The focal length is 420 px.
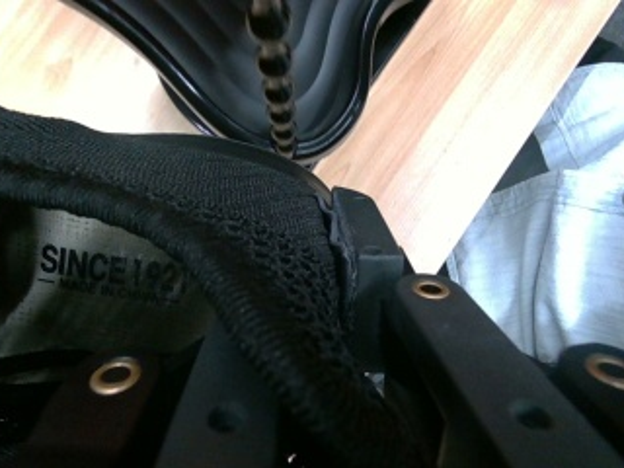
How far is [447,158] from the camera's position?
0.408 m

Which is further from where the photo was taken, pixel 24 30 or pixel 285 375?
pixel 24 30

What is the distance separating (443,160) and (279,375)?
14.95 inches

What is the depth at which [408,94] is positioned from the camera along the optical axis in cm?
41.3

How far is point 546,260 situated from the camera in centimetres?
41.0

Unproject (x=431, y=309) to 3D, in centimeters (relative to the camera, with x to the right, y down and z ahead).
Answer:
(2.1, 1.3, 7.7)

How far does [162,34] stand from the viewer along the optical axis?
0.255 meters

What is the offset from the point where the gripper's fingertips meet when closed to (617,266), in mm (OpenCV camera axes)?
(265, 32, 270)

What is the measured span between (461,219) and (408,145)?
8.6 centimetres

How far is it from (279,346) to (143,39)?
9.91 inches

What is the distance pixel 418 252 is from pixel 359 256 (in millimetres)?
327

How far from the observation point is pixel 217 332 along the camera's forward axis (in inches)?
2.89

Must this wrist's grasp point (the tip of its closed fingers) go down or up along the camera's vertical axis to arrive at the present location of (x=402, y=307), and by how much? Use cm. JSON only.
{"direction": "down", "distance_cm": 1.8}

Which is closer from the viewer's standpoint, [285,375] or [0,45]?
[285,375]

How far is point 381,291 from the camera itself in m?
0.089

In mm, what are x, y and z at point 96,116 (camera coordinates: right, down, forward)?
(-214, -117, 409)

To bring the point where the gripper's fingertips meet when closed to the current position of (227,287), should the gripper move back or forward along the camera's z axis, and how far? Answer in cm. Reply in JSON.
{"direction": "back", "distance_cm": 3.6}

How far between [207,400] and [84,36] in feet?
1.548

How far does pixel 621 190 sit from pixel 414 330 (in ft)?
1.354

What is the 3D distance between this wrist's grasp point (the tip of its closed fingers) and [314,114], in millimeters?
211

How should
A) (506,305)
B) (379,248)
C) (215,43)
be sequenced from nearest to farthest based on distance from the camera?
(379,248), (215,43), (506,305)

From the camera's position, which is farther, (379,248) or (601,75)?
(601,75)

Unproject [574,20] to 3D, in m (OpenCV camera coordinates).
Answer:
(0.253, -0.206, 0.419)

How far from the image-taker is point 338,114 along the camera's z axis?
30.2 centimetres

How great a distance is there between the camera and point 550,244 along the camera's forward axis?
1.333 ft

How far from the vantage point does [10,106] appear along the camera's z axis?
0.409 m

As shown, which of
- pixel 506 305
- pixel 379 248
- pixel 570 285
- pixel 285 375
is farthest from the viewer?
pixel 506 305
